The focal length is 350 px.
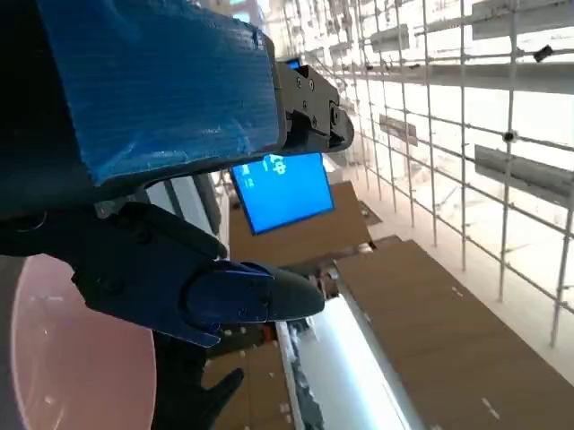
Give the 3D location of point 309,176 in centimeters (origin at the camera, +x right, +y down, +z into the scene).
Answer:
(9.0, -15.4, 131.6)

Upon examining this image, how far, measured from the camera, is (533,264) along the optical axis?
2942mm

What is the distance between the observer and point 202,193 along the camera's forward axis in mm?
1166

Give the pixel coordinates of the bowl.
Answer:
(73,359)

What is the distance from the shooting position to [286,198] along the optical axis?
1.327 m

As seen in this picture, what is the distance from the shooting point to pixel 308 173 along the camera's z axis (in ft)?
4.295

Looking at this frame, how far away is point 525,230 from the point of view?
299.0 cm

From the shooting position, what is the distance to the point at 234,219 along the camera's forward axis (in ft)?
13.433

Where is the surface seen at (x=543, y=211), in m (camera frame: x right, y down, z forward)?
(2.046, -0.042, 2.760)

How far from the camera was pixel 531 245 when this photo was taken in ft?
9.661

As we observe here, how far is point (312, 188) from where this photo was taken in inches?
52.60
